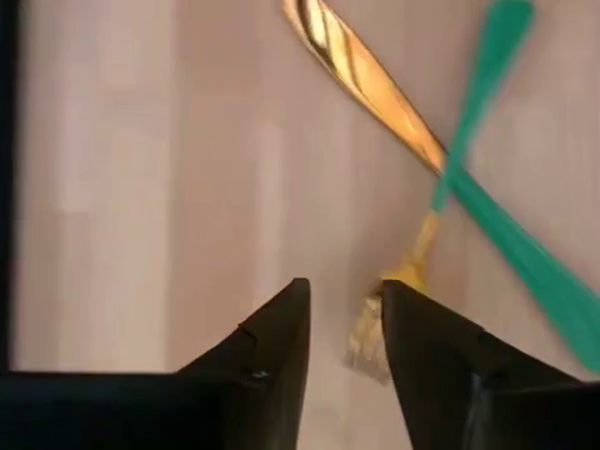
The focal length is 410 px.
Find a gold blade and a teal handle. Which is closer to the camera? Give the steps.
Gold blade: at (333, 43), depth ~ 19.0 cm
Teal handle: at (599, 335), depth ~ 15.7 cm
Depths: 15.7 < 19.0
Closer to the camera: teal handle
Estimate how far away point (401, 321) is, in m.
0.087
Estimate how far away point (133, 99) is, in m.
0.220
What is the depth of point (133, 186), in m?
0.219
